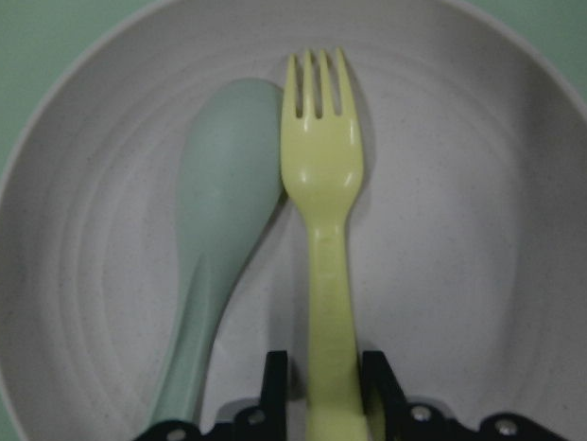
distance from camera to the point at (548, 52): 6 in
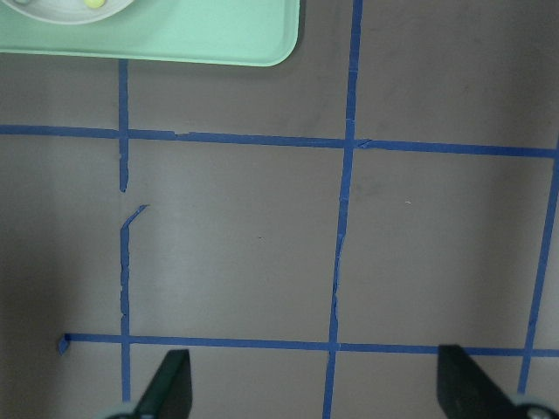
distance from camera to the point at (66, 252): 18 in
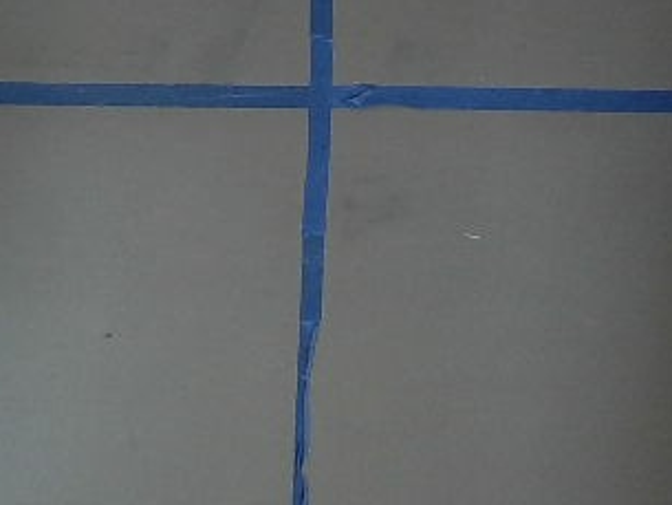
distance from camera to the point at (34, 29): 17 in
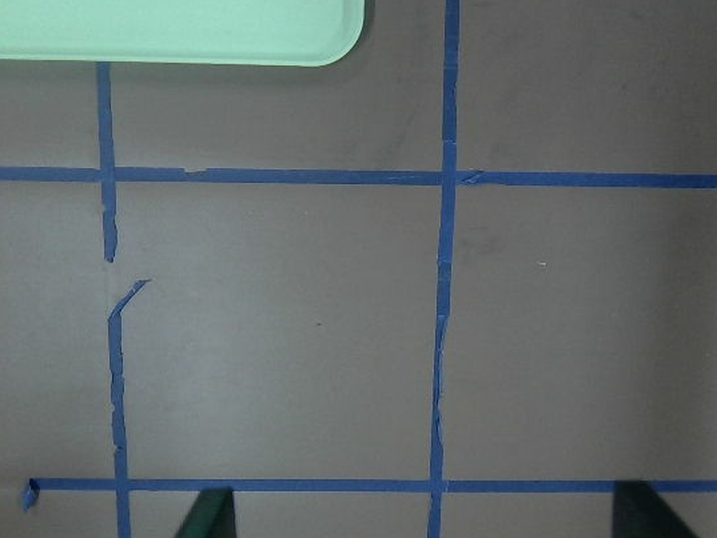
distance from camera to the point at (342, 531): 19 in
